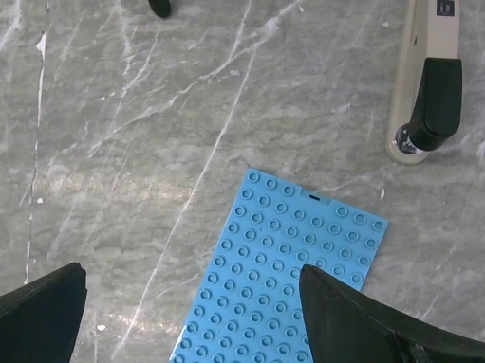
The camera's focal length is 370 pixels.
Query: is the stapler located at (425, 85) more right than the gripper fingers
Yes or no?
Result: yes
Query: Is the blue tray located at (278, 313) at a distance of less than 30cm from the tips of the gripper fingers? Yes or no?
Result: yes
Query: Along the gripper's pointing direction, would the stapler located at (425, 85) lie beyond a 12cm advance? Yes or no?
Result: yes
